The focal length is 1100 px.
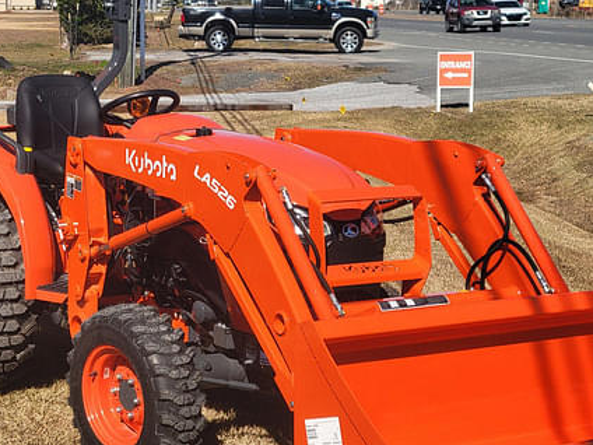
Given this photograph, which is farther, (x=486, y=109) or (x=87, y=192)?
(x=486, y=109)

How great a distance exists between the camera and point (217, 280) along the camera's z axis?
501 centimetres

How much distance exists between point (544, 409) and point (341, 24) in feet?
98.2

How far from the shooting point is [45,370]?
6.21m

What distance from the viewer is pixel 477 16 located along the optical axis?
44.3 meters

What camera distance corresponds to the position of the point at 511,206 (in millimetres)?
4971

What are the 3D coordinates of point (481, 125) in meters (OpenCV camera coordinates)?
(2.85, -1.49, 16.80)

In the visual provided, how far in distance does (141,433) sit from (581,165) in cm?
1017

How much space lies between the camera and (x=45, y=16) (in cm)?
7775

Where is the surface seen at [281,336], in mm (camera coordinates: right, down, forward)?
(-55, 428, 4127)

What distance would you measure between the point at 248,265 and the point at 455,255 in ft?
4.41

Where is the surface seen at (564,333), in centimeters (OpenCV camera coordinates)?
(106, 44, 432)

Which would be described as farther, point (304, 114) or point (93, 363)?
point (304, 114)

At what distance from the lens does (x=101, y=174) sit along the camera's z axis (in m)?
5.32

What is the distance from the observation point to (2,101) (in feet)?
64.6

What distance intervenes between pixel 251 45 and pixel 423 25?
847 inches

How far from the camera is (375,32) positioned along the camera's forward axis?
34.5 meters

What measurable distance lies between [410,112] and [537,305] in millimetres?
14104

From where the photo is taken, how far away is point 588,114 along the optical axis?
652 inches

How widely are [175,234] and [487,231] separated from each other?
1.47 meters

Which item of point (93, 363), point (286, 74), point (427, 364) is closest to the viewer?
point (427, 364)

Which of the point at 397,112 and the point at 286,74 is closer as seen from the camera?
the point at 397,112

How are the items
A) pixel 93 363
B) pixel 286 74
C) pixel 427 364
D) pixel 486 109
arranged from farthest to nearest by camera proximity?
1. pixel 286 74
2. pixel 486 109
3. pixel 93 363
4. pixel 427 364
